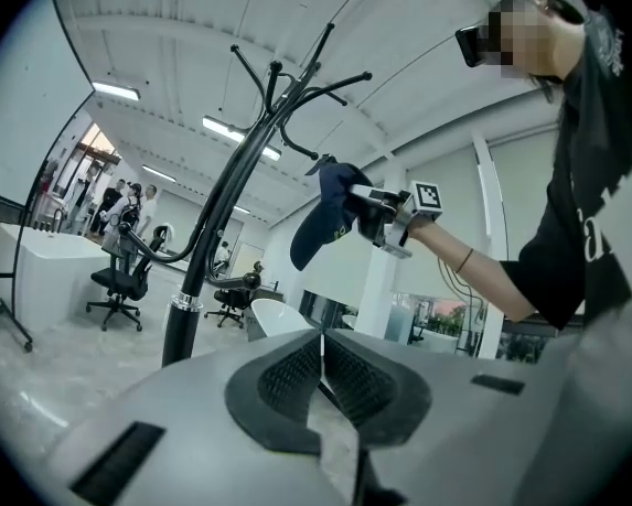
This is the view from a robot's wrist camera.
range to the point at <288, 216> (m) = 4.40
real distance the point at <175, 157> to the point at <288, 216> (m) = 3.44
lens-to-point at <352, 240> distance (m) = 2.36
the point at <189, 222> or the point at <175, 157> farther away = point at <189, 222>
